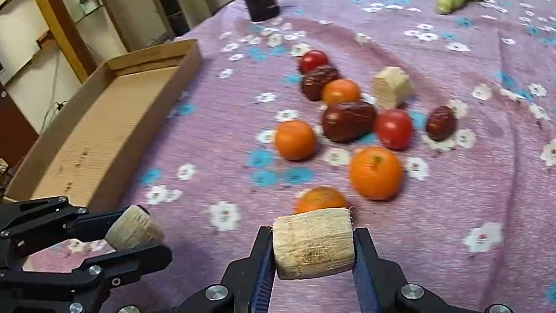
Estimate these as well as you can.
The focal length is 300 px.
If a point cloud filter discards everything beyond a cutoff distance, which of the big orange at <375, 169> or the pale wooden block at <313, 244> could survive while the other is cut? Format: JSON
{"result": "the pale wooden block"}
For someone behind the camera facing the same way, is the big orange at <375, 169> on their left-hand side? Format: JSON
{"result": "no"}
If a flash went off at the camera, which object would its light reach last, the big orange at <375, 169> or the pale wooden block at <313, 244>? Format: JSON
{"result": "the big orange"}
Nudging the big orange at <375, 169> so it sits nearer the image's vertical centre line means moving it which way, left or right? Format: JSON
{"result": "left"}
